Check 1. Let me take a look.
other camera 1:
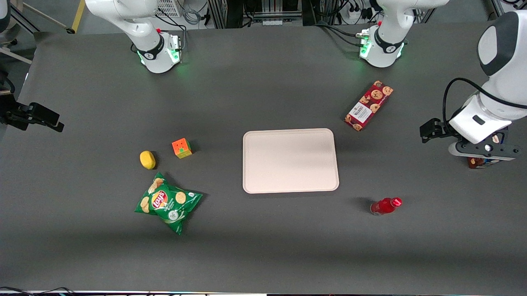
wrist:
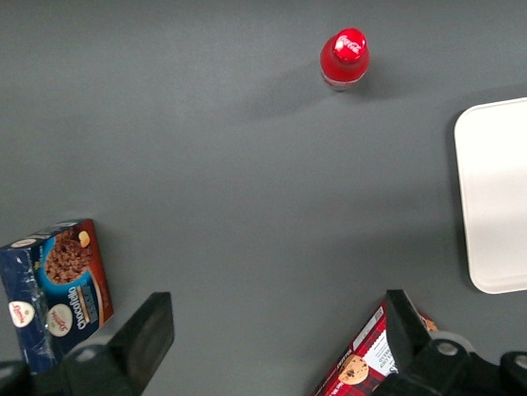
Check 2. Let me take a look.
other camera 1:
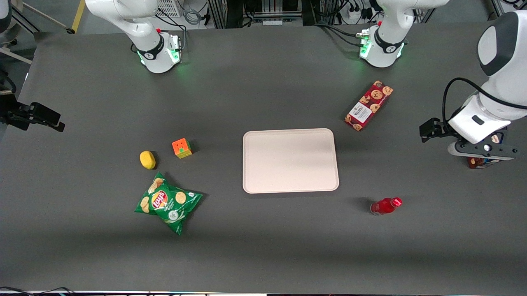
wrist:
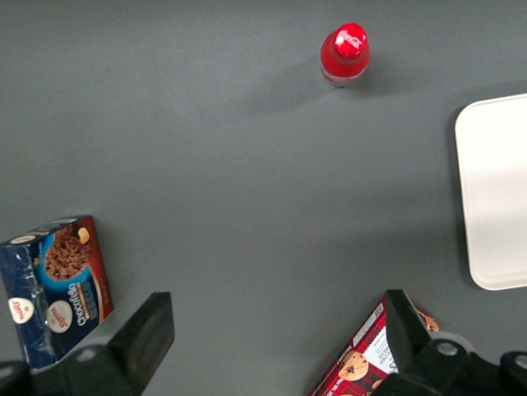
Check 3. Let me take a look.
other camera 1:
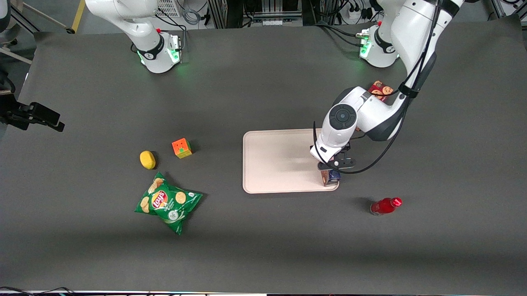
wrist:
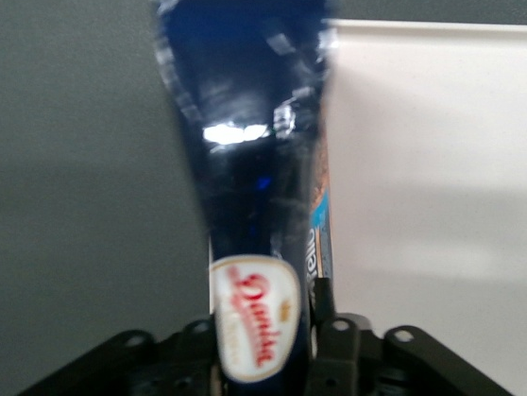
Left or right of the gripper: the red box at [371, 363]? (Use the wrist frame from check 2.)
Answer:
Right
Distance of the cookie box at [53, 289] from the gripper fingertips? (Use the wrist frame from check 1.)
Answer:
43.3 centimeters
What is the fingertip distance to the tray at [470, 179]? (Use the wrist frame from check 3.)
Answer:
12.7 centimeters
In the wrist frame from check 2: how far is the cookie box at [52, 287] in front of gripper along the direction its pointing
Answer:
27.6 centimeters
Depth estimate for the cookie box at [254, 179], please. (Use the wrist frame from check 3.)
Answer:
8.3 centimeters
